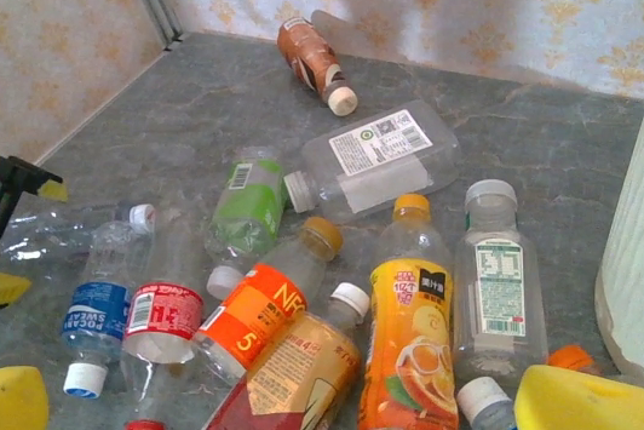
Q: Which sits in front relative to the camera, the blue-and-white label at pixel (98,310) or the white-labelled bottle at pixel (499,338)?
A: the white-labelled bottle
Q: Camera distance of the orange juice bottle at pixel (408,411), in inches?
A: 11.4 inches
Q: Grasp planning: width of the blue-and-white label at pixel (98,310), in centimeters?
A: 4.8 centimeters
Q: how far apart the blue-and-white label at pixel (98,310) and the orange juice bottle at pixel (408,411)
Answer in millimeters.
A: 263 millimeters
